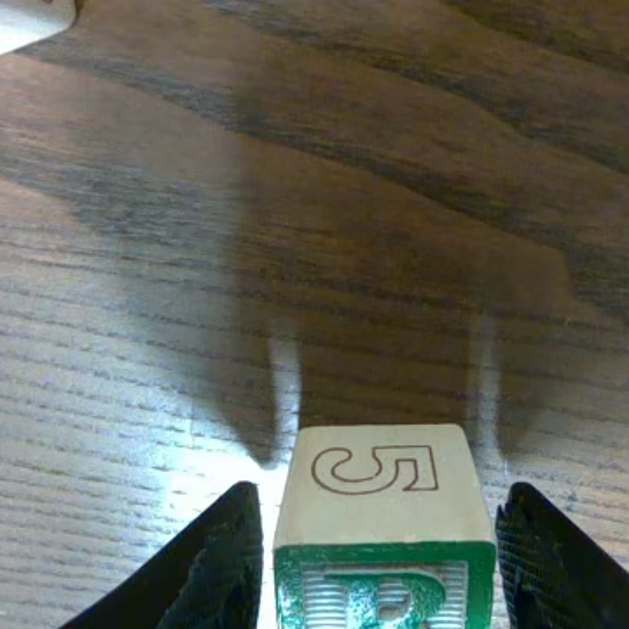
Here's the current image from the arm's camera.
Specify the displacement of the fingertips to the green-faced letter cube at (376, 509), resolved along the gripper's left-right, up-down and forward-back axes. Report lengths in centimeters. That's 0.1cm to the right, 1.1cm up and 1.0cm back.
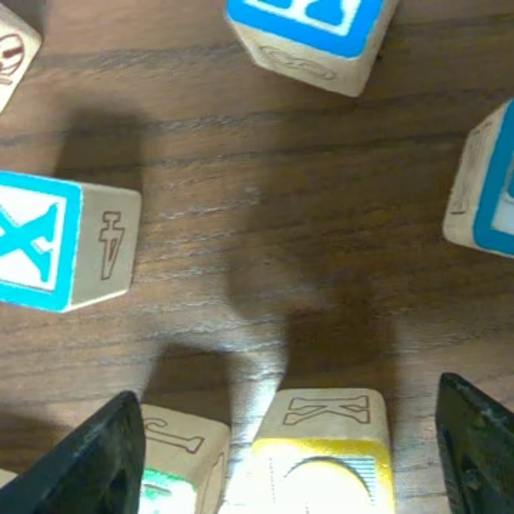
Specify the displacement of the fingertips to the yellow block at (314, 457), resolved along the gripper's left-right, up-down and forward-back axes. Report lengths in centimeters. That's 0.9cm to the right, 1.1cm down and 0.2cm forward.
